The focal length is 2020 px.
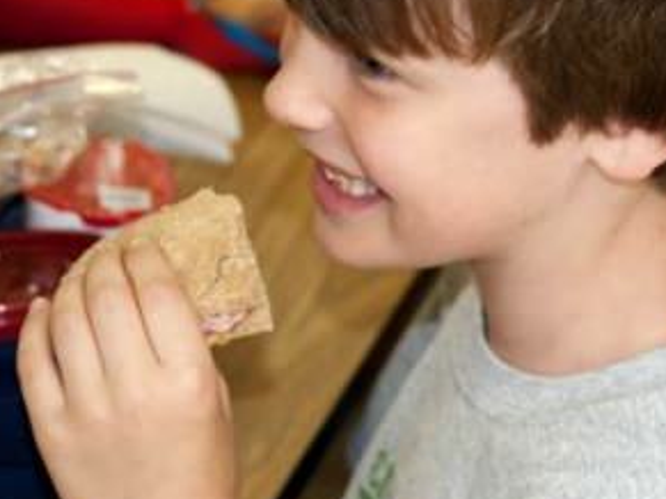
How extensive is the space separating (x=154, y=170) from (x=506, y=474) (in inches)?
12.2

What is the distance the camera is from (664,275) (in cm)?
101

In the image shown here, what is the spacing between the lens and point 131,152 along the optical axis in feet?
3.87

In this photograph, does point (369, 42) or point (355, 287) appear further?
point (355, 287)

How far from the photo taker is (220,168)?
1.32m

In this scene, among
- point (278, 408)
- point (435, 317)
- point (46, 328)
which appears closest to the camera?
point (46, 328)

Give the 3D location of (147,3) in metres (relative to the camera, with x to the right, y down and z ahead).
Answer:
(-0.13, -0.18, 1.45)

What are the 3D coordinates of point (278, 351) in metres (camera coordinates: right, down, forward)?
(-0.03, 0.06, 1.16)

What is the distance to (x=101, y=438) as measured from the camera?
89cm

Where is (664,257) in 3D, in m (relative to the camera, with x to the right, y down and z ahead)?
(0.17, 0.00, 1.02)

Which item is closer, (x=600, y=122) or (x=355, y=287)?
(x=600, y=122)

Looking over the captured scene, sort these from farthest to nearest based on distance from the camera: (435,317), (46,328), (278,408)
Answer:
(435,317) → (278,408) → (46,328)

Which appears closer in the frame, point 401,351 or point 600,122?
point 600,122

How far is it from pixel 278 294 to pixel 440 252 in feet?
0.79

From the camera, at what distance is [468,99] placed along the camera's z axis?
0.93 m

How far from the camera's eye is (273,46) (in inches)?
56.1

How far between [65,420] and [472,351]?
26cm

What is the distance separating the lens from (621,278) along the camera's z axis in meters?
1.01

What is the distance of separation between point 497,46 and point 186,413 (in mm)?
214

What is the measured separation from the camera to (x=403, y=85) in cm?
93

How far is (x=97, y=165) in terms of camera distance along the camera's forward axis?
1.17m

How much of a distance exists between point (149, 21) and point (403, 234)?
0.51 metres

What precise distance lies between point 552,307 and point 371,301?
23 centimetres
